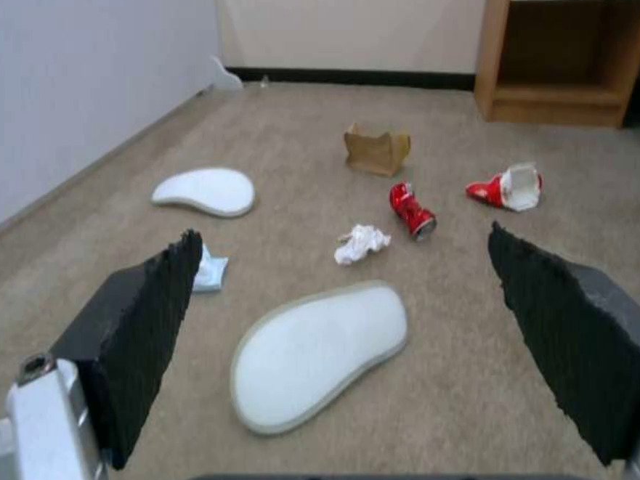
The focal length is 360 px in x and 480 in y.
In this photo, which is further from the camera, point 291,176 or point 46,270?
point 291,176

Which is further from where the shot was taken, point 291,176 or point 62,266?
point 291,176

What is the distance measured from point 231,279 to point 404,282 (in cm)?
32.1

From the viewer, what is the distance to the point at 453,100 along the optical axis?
4.587 ft

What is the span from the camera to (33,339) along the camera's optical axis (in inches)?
22.34

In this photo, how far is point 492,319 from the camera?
0.57 metres

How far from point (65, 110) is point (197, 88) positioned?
643 mm

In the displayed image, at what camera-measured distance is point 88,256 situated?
72.7 cm

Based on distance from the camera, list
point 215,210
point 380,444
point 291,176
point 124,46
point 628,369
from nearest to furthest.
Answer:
point 628,369 < point 380,444 < point 215,210 < point 291,176 < point 124,46

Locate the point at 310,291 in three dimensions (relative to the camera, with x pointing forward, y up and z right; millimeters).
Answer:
(633, -69, -17)

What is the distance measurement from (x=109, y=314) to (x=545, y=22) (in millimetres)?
1630

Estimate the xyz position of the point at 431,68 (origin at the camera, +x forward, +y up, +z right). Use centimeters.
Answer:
(150.4, 54.7, 47.3)

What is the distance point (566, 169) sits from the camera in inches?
37.33

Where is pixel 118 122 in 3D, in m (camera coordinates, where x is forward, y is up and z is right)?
(1.090, 0.274, -0.626)

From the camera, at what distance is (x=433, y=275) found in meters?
0.65

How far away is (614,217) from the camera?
77.7 cm

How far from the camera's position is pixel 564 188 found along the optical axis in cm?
87.3

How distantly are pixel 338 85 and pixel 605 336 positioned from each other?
1614 millimetres

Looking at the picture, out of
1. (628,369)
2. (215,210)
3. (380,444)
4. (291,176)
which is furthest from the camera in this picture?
(291,176)

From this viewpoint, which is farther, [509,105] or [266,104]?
[266,104]

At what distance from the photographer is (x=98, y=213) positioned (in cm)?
85.0

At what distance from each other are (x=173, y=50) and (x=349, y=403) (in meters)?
1.26

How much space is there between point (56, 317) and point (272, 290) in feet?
1.23
